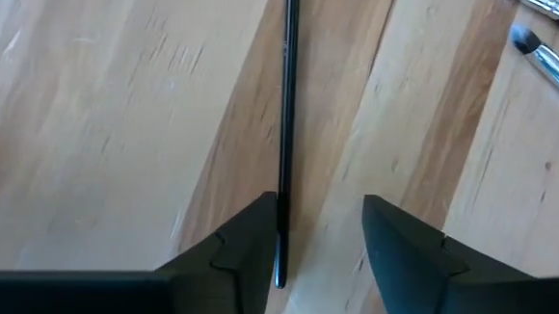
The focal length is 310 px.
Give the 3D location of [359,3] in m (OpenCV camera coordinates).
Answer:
(0.028, -0.053, 0.106)

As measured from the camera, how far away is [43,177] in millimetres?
103

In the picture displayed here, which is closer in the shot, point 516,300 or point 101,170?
point 516,300

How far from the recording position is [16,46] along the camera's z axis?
10.4 cm

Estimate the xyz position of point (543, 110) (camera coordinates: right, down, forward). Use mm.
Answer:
(95, -17, 107)

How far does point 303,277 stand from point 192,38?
0.291ft

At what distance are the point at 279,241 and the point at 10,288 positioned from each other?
0.250 feet

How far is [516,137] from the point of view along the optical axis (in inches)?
4.21

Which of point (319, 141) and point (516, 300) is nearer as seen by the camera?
point (516, 300)

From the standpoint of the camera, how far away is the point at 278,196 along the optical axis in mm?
105

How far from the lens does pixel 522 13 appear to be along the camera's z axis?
10.7 cm

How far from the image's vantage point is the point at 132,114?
0.104 meters

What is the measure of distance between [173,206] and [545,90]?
0.449 ft

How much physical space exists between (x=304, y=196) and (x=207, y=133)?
0.038 m

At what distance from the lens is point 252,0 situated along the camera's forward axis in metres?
0.106

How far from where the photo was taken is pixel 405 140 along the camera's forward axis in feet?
0.348

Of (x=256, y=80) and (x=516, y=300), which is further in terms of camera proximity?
(x=256, y=80)

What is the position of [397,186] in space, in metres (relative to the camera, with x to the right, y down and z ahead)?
(0.041, 0.010, 0.106)

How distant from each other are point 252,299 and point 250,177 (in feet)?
0.138

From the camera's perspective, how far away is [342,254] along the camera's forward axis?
0.346 feet

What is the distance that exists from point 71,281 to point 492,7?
14.0cm
